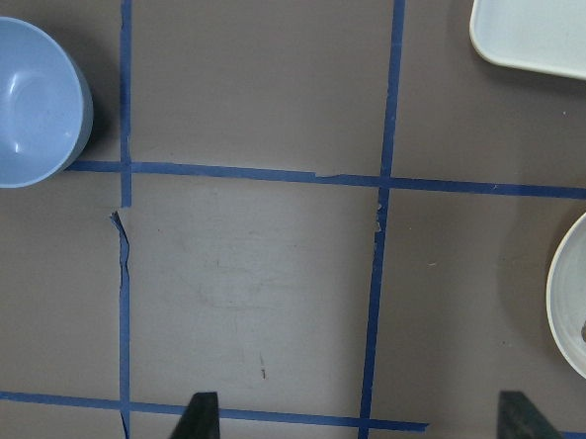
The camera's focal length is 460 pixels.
> How big is the sideways gap from the hand to the plate @ (568, 297), and which way?
I'd say 21.7 centimeters right.
> Given the gripper's current pointing direction, how far ahead of the fingertips is the plate @ (568, 297)?
Roughly 26.5 centimeters.
